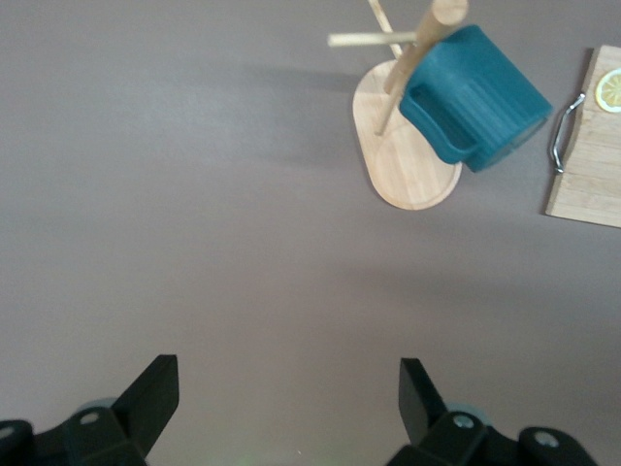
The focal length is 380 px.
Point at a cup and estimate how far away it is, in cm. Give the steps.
Location: (471, 102)
Edge pixels: (428, 141), (512, 64)
Span in pixels = √((512 − 428)² + (141 − 64)²) = 114 px
True span ≈ 8.4 cm
Distance from the camera = focal length × true span / span in pixels = 380 × 8.4 / 114 = 28.0 cm
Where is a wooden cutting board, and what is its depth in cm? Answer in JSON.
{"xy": [585, 194], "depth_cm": 54.8}
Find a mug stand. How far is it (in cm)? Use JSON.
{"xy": [408, 175], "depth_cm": 56.2}
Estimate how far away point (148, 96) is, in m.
0.57
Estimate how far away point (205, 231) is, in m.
0.60
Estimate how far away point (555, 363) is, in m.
0.62
